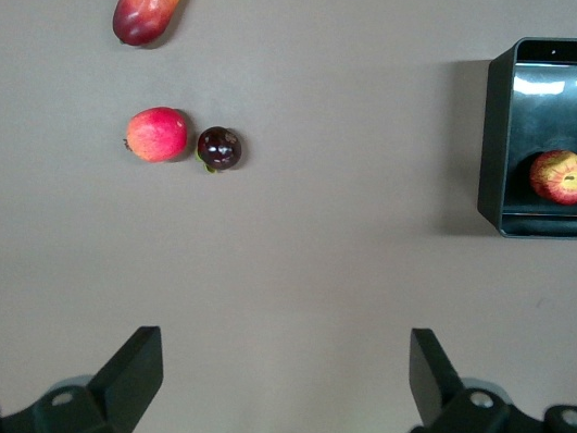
Q1. If the plain red fruit seen at (158, 132) were nudged slightly leftward in the image, would it get farther sideways from the apple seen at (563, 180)?
A1. Yes.

Q2. To drag the plain red fruit seen at (158, 132) away from the apple, should I pull it leftward in the picture?
A2. Yes.

